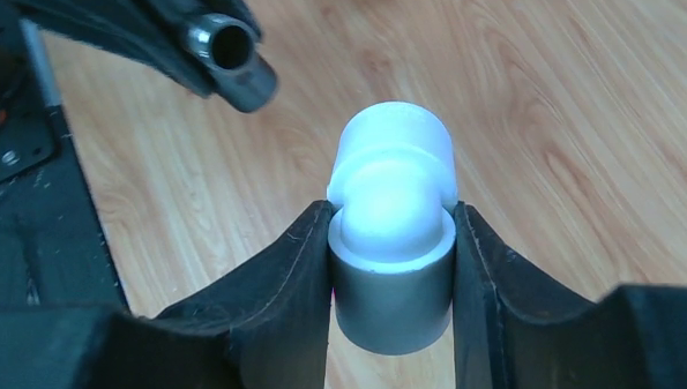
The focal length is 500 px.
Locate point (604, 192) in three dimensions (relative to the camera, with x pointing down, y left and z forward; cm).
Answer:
(-0.1, -20.6, 37.3)

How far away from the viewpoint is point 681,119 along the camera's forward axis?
374mm

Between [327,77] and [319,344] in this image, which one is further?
[327,77]

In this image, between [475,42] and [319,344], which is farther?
[475,42]

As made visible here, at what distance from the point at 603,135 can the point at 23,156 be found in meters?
0.498

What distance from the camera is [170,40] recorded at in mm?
197

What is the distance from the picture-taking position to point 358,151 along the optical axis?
0.137 m

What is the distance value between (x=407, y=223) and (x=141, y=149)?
0.387 metres

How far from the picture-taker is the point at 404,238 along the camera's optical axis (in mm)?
119

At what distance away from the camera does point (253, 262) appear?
10.3cm

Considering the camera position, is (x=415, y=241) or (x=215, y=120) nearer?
(x=415, y=241)

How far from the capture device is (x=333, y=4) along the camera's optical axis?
45.4 cm

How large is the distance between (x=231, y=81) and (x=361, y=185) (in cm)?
10.8

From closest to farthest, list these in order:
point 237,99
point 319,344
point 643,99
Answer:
1. point 319,344
2. point 237,99
3. point 643,99

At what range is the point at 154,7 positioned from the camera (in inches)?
7.45

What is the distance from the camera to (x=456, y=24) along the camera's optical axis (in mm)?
428

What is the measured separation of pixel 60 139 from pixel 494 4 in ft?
1.343

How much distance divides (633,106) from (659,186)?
6.9 centimetres

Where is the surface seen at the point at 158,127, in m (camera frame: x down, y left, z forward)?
(-0.060, 0.163, 0.454)

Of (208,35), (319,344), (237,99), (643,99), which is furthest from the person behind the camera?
(643,99)

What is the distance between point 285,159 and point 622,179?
0.275 meters

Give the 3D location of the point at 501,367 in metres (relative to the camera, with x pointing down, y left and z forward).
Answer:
(0.024, -0.022, 0.069)

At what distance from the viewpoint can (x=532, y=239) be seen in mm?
376
